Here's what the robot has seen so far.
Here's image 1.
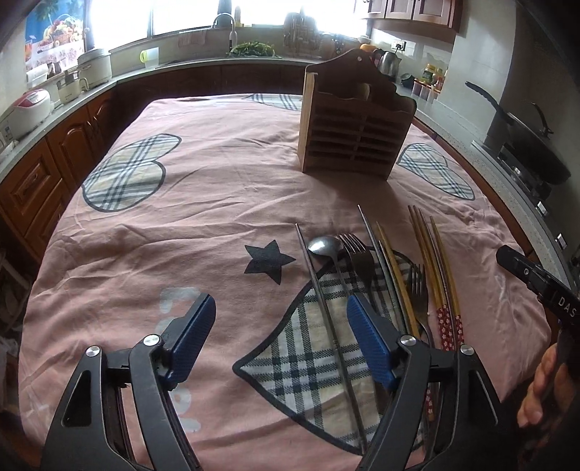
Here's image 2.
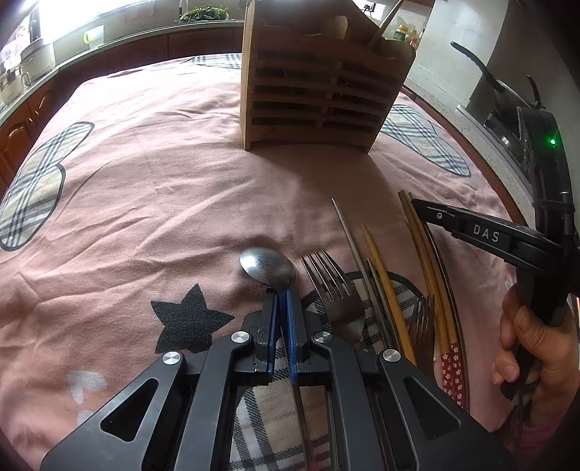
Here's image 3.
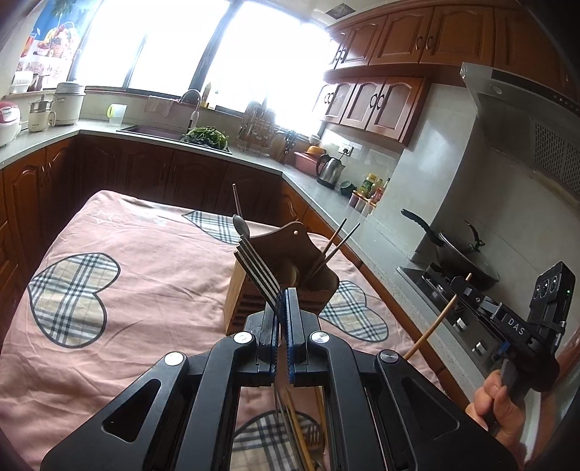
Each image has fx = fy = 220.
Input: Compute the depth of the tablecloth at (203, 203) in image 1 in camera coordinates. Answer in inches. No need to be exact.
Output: Depth: 9 inches.
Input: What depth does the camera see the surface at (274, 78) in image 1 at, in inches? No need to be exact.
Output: Looks like 43 inches.
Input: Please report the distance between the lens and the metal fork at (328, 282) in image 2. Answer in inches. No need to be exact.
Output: 5 inches or so.
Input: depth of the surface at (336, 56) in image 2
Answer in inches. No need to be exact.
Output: Close to 5 inches.
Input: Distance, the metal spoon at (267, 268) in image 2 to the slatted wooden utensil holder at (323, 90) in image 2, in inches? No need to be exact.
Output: About 6 inches, straight-line.
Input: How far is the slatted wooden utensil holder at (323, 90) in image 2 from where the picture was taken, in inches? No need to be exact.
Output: It's 6 inches away.
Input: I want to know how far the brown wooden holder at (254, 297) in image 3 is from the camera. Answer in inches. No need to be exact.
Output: I'd say 12 inches.
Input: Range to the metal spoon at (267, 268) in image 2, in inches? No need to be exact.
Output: Roughly 5 inches from the viewpoint.
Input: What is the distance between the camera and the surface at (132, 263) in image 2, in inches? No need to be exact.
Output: Its depth is about 5 inches.
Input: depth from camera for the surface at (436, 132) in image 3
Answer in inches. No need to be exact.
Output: Its depth is about 30 inches.
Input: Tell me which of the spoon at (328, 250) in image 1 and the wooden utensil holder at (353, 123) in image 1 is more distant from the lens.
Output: It's the wooden utensil holder.
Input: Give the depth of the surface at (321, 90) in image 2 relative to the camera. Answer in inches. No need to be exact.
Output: About 6 inches.
